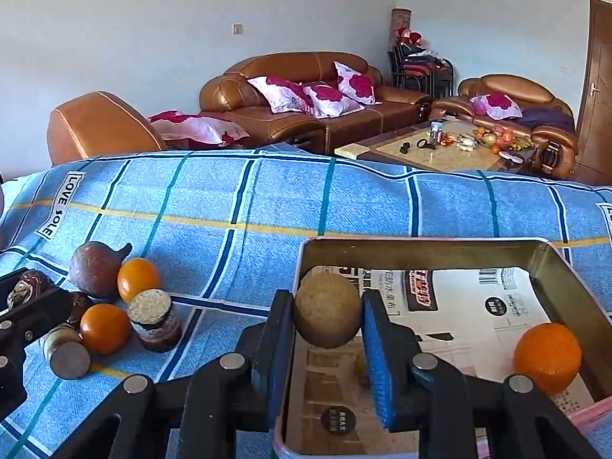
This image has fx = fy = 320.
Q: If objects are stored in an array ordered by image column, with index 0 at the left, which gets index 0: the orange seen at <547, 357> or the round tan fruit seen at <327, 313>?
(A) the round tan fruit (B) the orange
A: (A) the round tan fruit
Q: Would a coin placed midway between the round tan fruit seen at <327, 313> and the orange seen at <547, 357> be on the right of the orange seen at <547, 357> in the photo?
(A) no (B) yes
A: (A) no
